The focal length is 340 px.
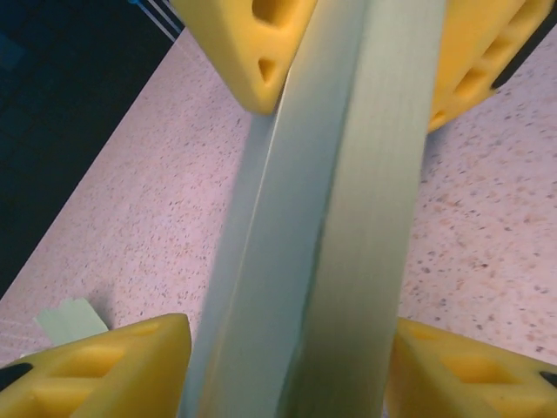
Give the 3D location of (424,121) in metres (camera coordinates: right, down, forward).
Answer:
(0.032, -0.019, 0.074)

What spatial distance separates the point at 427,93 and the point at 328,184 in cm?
3.2

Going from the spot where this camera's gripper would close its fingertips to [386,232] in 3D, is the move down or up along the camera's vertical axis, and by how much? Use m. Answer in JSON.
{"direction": "up", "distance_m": 0.029}

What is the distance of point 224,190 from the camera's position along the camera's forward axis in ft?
1.011

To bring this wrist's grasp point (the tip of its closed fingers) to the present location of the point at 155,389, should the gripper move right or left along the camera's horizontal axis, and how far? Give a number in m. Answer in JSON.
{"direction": "left", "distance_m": 0.027}

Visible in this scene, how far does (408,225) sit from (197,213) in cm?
26.3

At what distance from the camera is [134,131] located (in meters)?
0.486

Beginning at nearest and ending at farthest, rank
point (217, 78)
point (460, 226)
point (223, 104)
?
point (460, 226) → point (223, 104) → point (217, 78)

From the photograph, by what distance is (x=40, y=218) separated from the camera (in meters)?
0.484

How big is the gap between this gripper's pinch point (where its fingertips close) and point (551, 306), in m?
0.129

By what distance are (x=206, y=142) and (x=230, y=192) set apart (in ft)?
0.291

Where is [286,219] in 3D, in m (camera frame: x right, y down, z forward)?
(0.002, 0.002, 0.079)

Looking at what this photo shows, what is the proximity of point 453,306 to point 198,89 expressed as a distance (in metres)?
0.383

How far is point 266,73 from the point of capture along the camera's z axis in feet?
0.276

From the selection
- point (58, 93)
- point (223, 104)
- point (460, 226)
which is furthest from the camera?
point (58, 93)

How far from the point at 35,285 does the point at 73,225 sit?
8.7 centimetres

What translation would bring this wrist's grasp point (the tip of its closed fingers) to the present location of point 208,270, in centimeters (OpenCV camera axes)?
(-5.7, 1.5, 17.8)

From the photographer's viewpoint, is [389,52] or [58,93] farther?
[58,93]

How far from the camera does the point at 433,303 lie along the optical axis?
0.171 metres

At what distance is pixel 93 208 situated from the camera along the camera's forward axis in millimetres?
441

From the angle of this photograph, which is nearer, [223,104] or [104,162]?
[223,104]

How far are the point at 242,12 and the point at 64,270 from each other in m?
0.435

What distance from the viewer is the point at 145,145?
0.441 metres

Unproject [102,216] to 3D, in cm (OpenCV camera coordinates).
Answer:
(-21.8, 1.0, 41.8)

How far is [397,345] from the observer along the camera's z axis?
0.077 m

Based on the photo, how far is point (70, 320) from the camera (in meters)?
0.307
